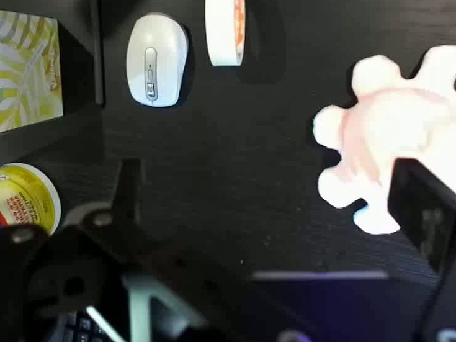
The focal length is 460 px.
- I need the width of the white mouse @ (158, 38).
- Measured across, the white mouse @ (158, 38) comes to 6.1 cm.
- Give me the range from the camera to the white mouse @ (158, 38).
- Along the camera's viewing axis, the white mouse @ (158, 38) is 46.0 cm out.
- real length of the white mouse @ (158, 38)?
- The true length of the white mouse @ (158, 38), not its pixel size, is 9.7 cm.
